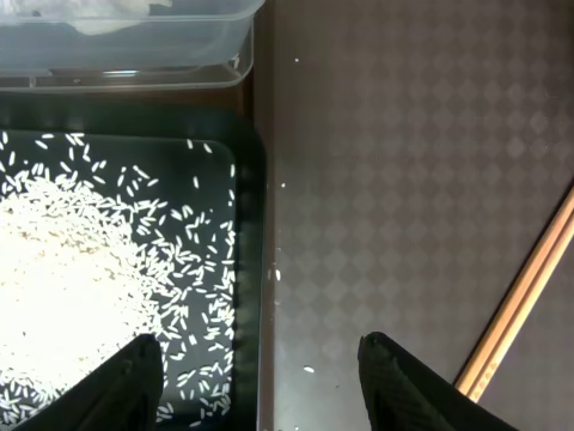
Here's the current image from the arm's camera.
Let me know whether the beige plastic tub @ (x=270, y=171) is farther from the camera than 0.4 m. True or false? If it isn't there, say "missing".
missing
how far away is pixel (x=536, y=327) from the camera in this shot
Answer in a sentence.
I'd say 0.275 m.
Say how far pixel (x=175, y=82) is from pixel (x=71, y=223). Tell me briefly.
~0.097 m
Where in the image can you see the black tub? If it isn't there, say "missing".
(x=245, y=240)
Where in the image do you see any tray, and how far from the camera (in meters)? If it isn't there, say "missing".
(x=248, y=275), 0.224 m
